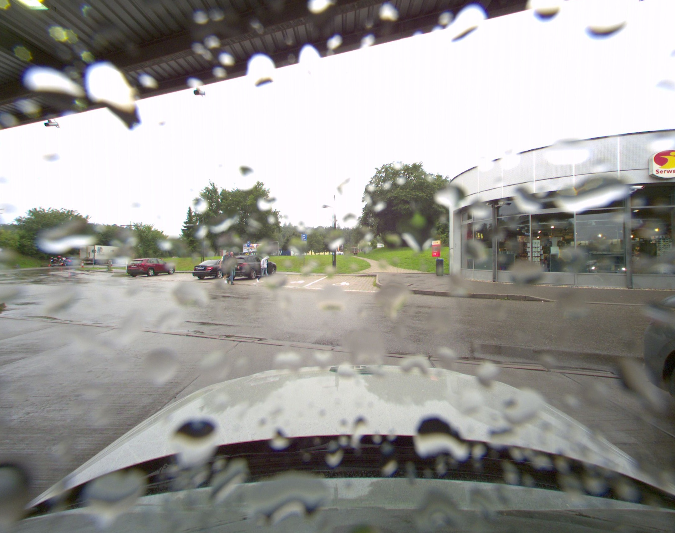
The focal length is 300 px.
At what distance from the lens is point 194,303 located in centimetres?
992

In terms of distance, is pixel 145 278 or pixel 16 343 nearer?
pixel 16 343

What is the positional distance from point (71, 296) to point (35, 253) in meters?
60.8

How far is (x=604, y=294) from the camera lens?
955 cm

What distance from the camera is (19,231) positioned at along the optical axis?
2128 inches

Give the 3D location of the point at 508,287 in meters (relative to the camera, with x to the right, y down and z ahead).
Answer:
(6.18, 0.76, 10.76)

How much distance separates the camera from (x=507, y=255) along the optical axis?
13.6 m

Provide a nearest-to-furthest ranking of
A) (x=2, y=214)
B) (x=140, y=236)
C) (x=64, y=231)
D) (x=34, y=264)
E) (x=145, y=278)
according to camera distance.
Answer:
(x=145, y=278) → (x=2, y=214) → (x=34, y=264) → (x=64, y=231) → (x=140, y=236)

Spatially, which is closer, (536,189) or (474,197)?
(536,189)

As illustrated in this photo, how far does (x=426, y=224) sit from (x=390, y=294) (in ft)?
104

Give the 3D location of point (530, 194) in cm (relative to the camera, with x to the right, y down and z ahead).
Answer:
(802, -294, 1216)

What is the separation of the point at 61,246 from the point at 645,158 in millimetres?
80253

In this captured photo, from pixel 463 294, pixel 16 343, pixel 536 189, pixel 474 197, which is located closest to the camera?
pixel 16 343

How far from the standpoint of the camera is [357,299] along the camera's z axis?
996 centimetres

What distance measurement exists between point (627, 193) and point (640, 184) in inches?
24.0

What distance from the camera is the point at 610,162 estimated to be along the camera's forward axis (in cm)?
1025

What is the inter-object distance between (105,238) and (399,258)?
279 feet

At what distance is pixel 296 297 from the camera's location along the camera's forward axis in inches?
435

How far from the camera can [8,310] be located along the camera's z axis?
9.51 m

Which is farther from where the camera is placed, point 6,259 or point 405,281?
point 6,259

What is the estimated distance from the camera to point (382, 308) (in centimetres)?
819

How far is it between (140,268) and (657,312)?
31905mm

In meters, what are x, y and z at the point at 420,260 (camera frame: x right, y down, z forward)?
(7.76, -0.57, 27.89)
